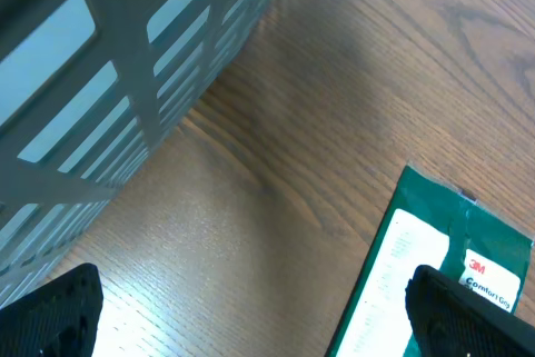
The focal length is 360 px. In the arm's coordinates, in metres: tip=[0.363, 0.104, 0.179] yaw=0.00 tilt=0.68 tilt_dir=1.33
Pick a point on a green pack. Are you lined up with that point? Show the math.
Green pack: at (441, 232)
Going straight down, the gripper lands at: (203, 250)
Error right in the picture: about 0.198 m
Error up in the picture: about 0.013 m
Picture right, in the arm's axes = (cos(yaw), sin(yaw)) = (cos(0.00), sin(0.00)) = (1.000, 0.000)
Picture up, in the arm's axes = (-sin(yaw), cos(yaw)) = (0.000, 1.000)
Move = error right * picture right + error up * picture up = 0.198 * (1.000, 0.000) + 0.013 * (0.000, 1.000) = (0.198, 0.013) m
Goal = tip + move = (0.363, 0.104) + (0.198, 0.013) = (0.561, 0.117) m
Distance to move = sqrt(0.198^2 + 0.013^2) = 0.198 m
Lined up (within 0.02 m)? 0.198 >= 0.02, so no
